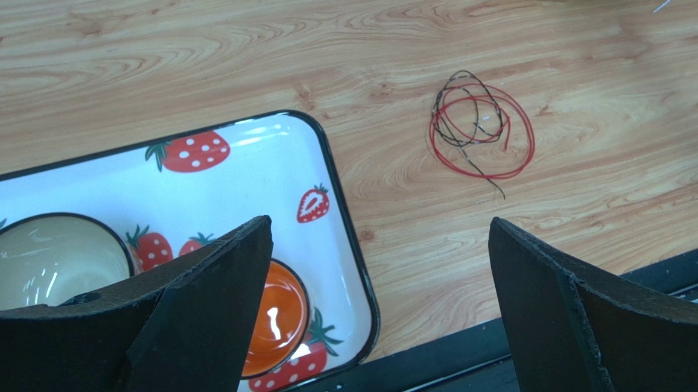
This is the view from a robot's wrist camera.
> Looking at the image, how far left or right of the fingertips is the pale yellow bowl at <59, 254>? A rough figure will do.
The lateral offset of the pale yellow bowl at <59, 254> from the gripper fingertips is 276 millimetres left.
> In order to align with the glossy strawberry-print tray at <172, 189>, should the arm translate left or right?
Measured against the claw, the glossy strawberry-print tray lies left.
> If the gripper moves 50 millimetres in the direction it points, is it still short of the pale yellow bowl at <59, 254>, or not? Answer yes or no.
Yes.
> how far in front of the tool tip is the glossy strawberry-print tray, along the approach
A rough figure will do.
Along the tool axis, the glossy strawberry-print tray sits beyond the tool tip by 161 millimetres.
